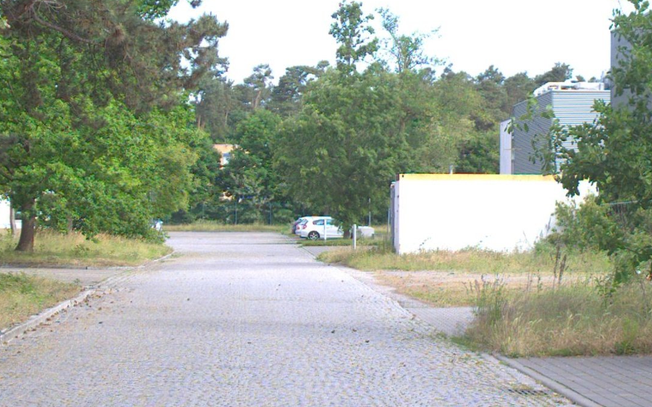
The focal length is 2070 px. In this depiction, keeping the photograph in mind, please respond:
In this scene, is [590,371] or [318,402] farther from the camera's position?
[590,371]

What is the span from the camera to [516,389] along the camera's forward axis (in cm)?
1990

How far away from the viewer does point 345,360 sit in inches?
877

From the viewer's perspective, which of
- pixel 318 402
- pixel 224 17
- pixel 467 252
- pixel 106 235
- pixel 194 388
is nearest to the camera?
pixel 318 402

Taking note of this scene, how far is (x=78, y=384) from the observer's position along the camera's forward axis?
1900 centimetres

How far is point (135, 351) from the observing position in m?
23.4

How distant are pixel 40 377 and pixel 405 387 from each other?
12.0ft

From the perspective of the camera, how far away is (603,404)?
719 inches

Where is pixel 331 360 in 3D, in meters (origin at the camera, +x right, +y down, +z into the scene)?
(0.06, 1.68, 22.26)

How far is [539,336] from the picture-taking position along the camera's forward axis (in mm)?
24567

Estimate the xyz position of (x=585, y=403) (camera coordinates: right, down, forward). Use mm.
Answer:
(2330, 1792, 18626)

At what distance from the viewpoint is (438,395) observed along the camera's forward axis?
59.5 feet

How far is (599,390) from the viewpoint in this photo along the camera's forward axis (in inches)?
769

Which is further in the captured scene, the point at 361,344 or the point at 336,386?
the point at 361,344

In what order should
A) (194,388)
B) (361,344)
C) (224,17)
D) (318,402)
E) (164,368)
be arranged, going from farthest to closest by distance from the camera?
(224,17) → (361,344) → (164,368) → (194,388) → (318,402)

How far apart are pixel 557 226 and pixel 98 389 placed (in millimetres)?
45813

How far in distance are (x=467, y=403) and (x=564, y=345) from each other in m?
7.03

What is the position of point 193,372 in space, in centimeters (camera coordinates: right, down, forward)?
(-130, 166, 2043)

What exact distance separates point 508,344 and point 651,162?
281 centimetres

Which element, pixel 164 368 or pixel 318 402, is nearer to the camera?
pixel 318 402

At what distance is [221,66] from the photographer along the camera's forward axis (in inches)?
1748

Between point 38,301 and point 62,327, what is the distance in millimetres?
2724

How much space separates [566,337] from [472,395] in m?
6.37
